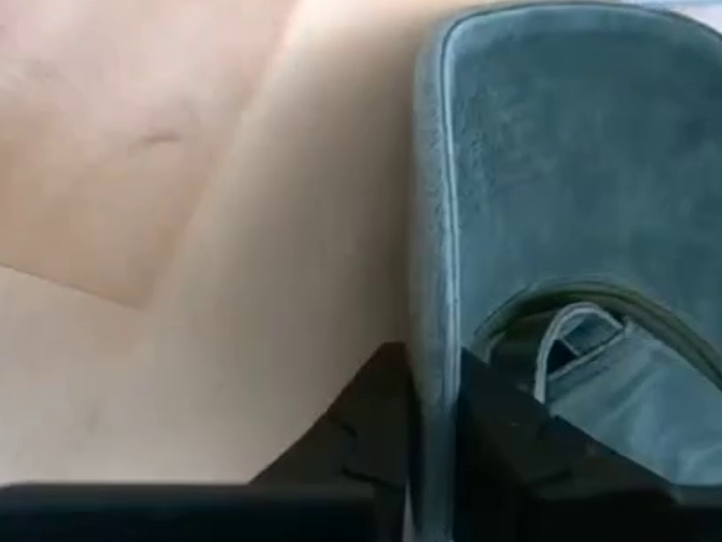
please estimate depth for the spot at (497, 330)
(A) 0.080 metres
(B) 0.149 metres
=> (B)
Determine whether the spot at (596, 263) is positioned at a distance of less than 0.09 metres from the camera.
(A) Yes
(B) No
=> (B)
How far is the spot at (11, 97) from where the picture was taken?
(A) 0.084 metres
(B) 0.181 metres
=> (A)
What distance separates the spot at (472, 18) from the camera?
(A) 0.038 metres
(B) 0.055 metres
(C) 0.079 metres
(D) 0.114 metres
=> (D)
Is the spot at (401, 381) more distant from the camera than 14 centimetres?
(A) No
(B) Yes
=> (A)
